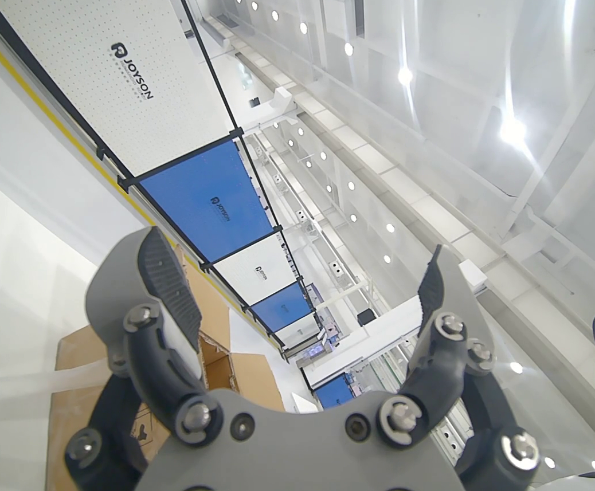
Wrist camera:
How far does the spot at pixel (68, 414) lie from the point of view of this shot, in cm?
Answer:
35.1 cm
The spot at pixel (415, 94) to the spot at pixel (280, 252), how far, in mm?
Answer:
3669 mm
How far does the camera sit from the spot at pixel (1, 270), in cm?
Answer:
37.8 cm
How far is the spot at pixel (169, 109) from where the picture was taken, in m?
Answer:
2.108 m
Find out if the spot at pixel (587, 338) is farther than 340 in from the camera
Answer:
No
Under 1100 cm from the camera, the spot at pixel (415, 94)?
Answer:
Yes
